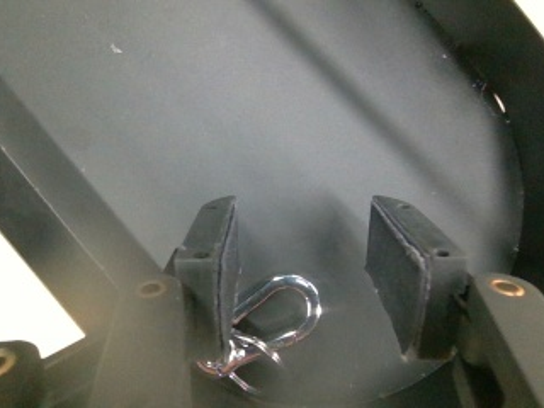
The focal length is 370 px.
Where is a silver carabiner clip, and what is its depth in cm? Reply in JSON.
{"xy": [250, 347], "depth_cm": 13.3}
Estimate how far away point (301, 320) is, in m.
0.133
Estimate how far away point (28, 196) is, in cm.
13.3
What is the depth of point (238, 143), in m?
0.134
